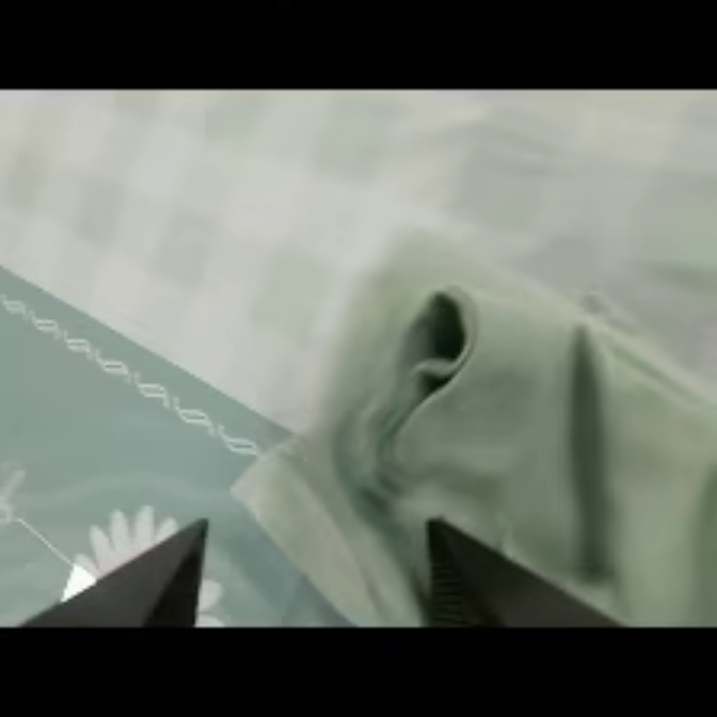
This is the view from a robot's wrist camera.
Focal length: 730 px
Query: Need depth of pixel (196, 196) from the camera. Use cm. A rough figure will do.
Result: 39 cm
Query: How far into the scene is pixel (94, 148), counting from the camera (cm)? A rough figure will do.
Result: 44 cm
Query: Work out how far pixel (84, 177) is from the camera's viewpoint. Use cm. A rough figure will do.
Result: 45 cm
